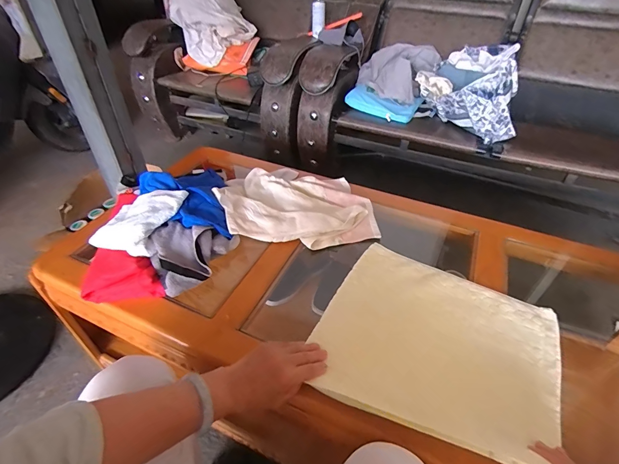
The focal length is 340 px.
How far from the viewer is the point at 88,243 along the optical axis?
666 mm

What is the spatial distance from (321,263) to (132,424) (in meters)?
0.735

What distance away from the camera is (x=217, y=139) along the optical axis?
1.878m

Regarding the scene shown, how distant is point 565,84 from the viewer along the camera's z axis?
1365 mm

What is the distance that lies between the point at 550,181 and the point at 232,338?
117.9cm

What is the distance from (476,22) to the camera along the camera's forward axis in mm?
1422

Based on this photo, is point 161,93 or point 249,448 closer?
point 249,448

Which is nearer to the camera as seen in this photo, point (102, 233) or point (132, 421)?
point (132, 421)

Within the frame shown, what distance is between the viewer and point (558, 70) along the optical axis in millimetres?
1349

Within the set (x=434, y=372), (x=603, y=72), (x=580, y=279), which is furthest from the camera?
(x=603, y=72)

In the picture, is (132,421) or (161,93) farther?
(161,93)

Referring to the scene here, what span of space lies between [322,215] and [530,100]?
1256mm

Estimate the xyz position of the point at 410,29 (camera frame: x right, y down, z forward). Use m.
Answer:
(0.454, -0.912, 1.516)

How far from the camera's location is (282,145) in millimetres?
1403

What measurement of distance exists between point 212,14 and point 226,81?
32.7 cm

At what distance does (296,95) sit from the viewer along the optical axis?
4.233 feet

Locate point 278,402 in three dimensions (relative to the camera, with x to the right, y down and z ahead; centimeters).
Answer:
(-4.1, 22.6, 44.6)

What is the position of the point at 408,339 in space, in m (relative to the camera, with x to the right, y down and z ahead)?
(0.164, 0.178, 0.557)

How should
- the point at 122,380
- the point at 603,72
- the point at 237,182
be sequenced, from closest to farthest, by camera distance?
the point at 122,380 < the point at 237,182 < the point at 603,72

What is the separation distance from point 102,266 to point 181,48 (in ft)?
4.566

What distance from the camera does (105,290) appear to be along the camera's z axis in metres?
0.582

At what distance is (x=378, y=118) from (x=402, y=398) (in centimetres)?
101.5

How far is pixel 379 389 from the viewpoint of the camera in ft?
1.633
